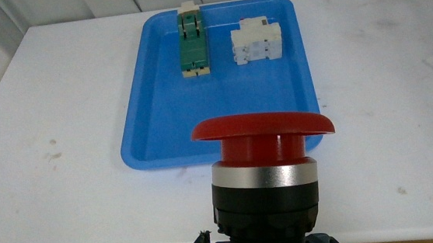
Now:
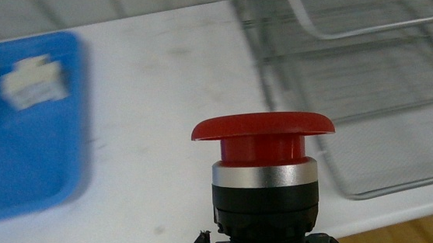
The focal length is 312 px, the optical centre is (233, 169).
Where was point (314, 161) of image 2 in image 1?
moved
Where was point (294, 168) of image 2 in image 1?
moved
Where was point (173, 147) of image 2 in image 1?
hidden
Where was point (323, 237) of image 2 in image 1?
on the gripper
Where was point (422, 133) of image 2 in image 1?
out of view
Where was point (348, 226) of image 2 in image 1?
out of view
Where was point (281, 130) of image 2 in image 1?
on the gripper
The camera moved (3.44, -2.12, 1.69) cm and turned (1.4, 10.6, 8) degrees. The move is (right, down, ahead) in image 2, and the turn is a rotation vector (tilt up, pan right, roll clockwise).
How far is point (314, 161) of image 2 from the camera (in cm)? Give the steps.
In image 1: it moved, so can't triangulate
Depth ≈ 8.3 cm
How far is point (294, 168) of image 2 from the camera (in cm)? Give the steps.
In image 1: it moved, so can't triangulate
Depth ≈ 7.7 cm
